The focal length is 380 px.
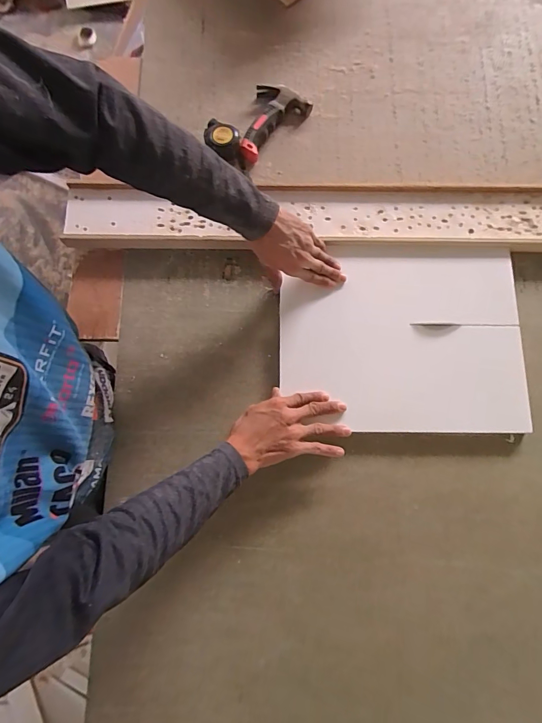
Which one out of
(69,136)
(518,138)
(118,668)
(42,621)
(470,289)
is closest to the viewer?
(42,621)

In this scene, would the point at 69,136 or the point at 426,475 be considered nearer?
the point at 69,136

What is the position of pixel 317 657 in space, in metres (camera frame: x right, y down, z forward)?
(0.065, 0.416, 0.534)

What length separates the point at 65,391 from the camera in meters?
0.445

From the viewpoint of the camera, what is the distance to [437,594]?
548mm

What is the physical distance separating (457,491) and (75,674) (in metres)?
1.259

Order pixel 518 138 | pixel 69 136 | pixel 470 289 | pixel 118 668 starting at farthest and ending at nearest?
pixel 518 138
pixel 470 289
pixel 118 668
pixel 69 136

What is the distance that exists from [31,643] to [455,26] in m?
1.126

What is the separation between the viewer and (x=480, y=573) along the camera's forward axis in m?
0.557

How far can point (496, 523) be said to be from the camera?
57.2cm

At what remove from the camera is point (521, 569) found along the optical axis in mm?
557

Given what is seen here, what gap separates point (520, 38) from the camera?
737 millimetres

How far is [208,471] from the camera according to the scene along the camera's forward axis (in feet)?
1.559

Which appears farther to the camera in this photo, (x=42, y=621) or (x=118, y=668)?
(x=118, y=668)

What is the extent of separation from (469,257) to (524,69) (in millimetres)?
419

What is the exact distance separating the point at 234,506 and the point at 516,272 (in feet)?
1.988

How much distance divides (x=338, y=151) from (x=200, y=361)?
1.534ft

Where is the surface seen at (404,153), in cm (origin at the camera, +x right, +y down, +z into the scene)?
(24.7, -38.4, 70.2)

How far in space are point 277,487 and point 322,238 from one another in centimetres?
41.1

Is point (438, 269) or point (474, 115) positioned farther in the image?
point (474, 115)

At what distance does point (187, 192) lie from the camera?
466 mm

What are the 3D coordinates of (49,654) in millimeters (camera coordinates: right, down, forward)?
(-178, 236, 305)

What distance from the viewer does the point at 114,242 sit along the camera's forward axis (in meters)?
0.639
